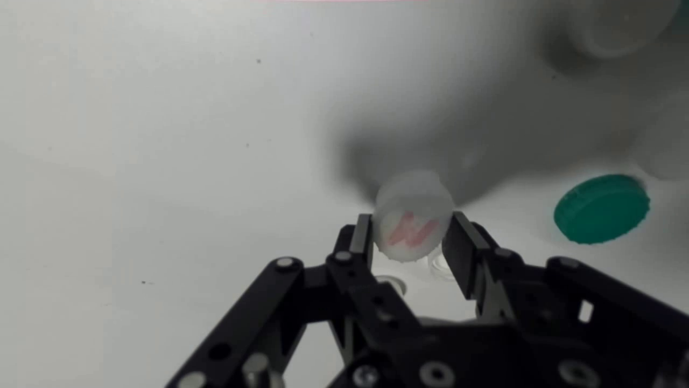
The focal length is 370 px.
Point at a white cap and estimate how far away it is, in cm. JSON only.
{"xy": [413, 207], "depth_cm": 15.6}
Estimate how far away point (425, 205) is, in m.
0.156
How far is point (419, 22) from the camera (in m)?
0.129
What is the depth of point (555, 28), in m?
0.131
